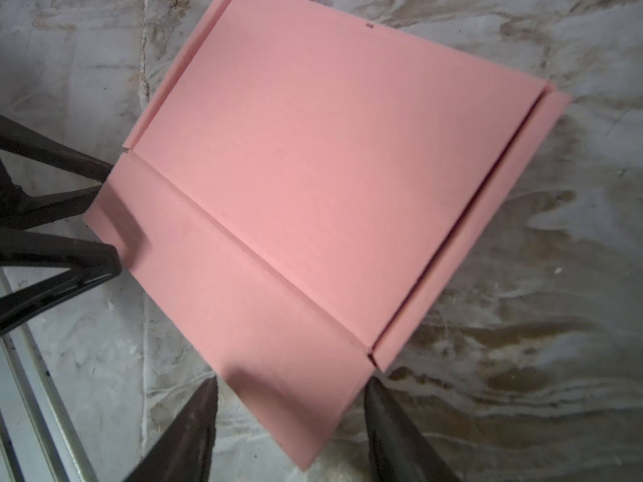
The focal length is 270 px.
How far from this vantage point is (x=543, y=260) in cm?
12.2

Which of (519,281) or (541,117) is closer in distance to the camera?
(541,117)

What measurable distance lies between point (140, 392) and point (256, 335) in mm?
105

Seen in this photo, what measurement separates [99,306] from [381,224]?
184mm

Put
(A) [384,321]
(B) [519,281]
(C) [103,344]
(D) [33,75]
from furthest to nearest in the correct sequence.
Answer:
(D) [33,75] > (C) [103,344] > (B) [519,281] > (A) [384,321]

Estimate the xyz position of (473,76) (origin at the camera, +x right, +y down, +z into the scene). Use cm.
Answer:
(5.0, -5.2, 9.7)

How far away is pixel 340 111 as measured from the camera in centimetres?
10.5

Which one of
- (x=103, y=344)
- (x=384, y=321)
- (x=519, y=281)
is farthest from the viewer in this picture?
(x=103, y=344)

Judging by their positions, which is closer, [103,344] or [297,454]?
[297,454]

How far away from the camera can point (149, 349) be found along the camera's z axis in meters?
0.149

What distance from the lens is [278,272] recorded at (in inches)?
3.91

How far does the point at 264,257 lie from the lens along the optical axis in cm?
10.1

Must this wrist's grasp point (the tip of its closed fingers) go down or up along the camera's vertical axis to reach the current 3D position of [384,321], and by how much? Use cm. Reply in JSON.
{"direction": "up", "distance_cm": 2.6}

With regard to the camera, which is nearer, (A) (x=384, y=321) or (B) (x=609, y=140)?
(A) (x=384, y=321)

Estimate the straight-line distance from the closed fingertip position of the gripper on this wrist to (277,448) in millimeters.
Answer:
54

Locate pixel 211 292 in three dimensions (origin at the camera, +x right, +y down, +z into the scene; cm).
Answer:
(-4.5, 2.0, 10.5)

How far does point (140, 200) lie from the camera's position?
120mm

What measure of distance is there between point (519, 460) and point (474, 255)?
7.3 centimetres

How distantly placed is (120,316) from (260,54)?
163mm

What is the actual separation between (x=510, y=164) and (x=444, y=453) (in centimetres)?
10.5

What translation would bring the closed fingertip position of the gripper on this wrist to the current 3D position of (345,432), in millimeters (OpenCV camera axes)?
(22, 30, 29)

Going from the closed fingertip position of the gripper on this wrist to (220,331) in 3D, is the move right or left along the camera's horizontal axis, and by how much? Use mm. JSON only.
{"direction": "left", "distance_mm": 27}

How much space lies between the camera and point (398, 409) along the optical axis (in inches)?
3.16

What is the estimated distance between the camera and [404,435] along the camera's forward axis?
7.1cm

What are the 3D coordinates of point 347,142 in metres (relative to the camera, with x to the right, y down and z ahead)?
(0.009, -0.034, 0.102)

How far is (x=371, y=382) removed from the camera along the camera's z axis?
0.299ft

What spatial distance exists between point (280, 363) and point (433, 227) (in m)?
0.067
